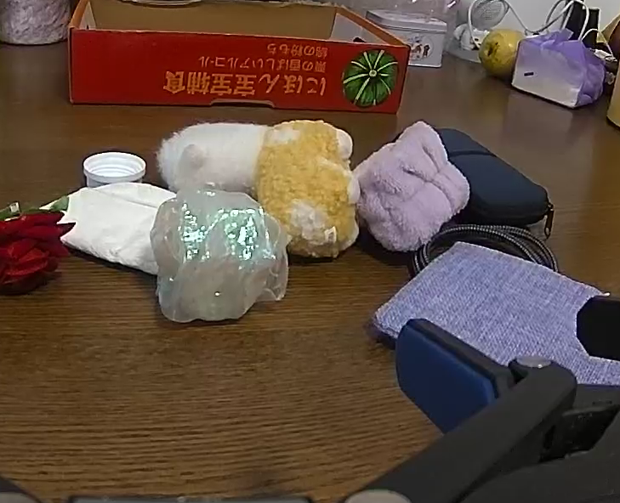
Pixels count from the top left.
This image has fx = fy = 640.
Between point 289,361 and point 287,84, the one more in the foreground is point 289,361.
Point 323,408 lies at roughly 25.8 centimetres from the camera.
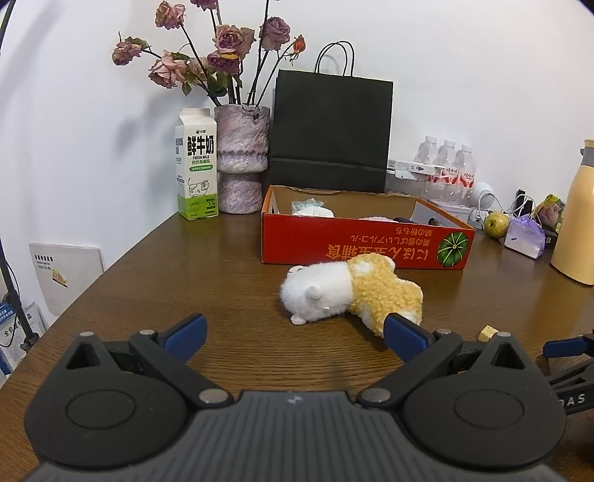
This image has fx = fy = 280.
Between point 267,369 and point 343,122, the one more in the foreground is point 267,369.
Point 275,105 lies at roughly 52.9 centimetres from the camera.
